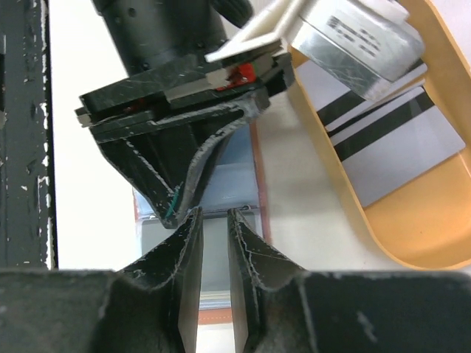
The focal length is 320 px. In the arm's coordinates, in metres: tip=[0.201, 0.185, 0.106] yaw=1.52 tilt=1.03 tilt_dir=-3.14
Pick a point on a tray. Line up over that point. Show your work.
Tray: pixel (455, 217)
Where the gripper would land: (227, 217)
Gap right in the image ≈ 0.162 m
Gap up in the image ≈ -0.001 m
Image right, in the arm's axes = (cos(yaw), sin(yaw)) = (cos(1.52), sin(1.52)) = (0.051, 0.999)
Image up, in the arm's axes = (-sin(yaw), cos(yaw)) = (-0.999, 0.051)
Move = gap right × image right + gap up × image up = 0.162 × (0.051, 0.999) + (-0.001) × (-0.999, 0.051) = (0.009, 0.162) m
Goal = tip + move = (0.201, 0.185) + (0.009, 0.162) = (0.210, 0.347) m
Distance to move = √(0.009² + 0.162²) = 0.162 m
Lined up to begin with (within 0.02 m)? 0.162 ≥ 0.02, so no
